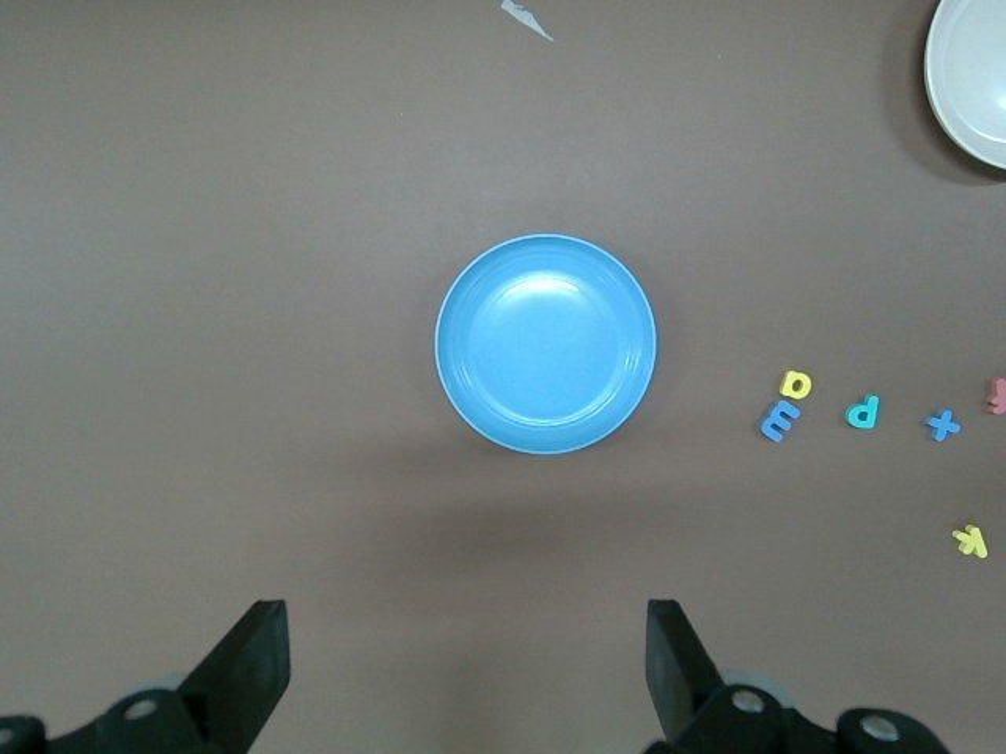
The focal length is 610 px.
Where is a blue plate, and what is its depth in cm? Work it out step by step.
Pixel: (546, 330)
Edges: (436, 344), (656, 344)
Apparent size = 656 - 436 = 220 px
True size ≈ 19.7 cm
Depth = focal length * true size / apparent size = 610 * 19.7 / 220 = 54.6 cm
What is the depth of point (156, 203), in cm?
55.7
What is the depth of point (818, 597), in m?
0.598
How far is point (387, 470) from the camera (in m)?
0.589
